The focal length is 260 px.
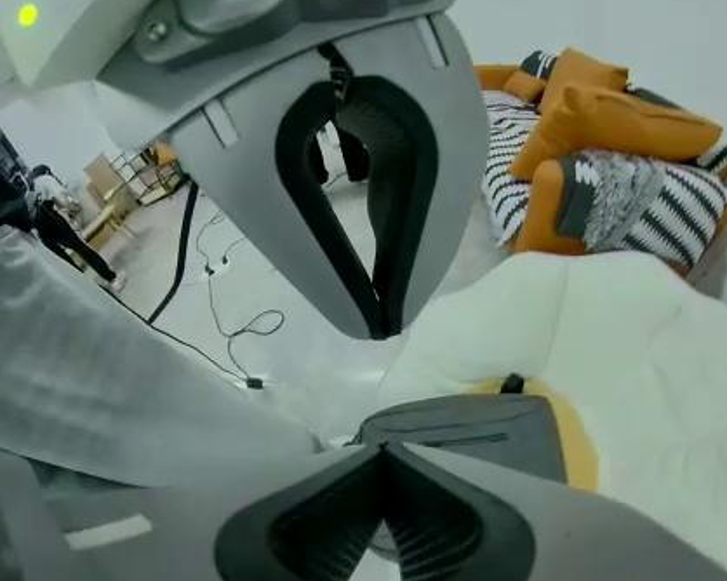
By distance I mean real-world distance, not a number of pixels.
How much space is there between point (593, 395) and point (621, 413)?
73mm

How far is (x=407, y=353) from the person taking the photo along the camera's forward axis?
656 mm

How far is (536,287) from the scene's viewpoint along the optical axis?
50.7 centimetres

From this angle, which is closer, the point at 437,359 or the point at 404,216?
the point at 404,216

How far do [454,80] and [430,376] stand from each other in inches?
23.99

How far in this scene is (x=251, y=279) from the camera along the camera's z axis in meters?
1.349

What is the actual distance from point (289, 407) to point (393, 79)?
3.121 feet

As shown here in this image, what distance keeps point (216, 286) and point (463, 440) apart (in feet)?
4.776

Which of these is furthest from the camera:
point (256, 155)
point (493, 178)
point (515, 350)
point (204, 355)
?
point (204, 355)

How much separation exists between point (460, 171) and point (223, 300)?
1.443 metres

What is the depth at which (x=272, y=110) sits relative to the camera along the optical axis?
8.1 centimetres

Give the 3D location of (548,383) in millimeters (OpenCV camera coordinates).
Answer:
(440, 216, 510)

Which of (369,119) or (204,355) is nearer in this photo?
(369,119)

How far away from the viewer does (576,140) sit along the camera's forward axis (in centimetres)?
42.9

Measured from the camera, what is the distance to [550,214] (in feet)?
1.607

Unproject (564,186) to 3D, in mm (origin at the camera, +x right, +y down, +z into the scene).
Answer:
(400, -222, 433)

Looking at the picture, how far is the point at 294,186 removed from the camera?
0.090 metres

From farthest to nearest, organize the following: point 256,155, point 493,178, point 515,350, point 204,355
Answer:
1. point 204,355
2. point 493,178
3. point 515,350
4. point 256,155

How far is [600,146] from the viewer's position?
1.319ft

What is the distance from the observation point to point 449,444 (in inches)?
16.00

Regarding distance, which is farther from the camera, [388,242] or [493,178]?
[493,178]

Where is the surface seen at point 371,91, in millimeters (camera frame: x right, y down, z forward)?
(1, -73, 85)

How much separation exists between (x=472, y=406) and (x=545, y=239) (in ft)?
1.375
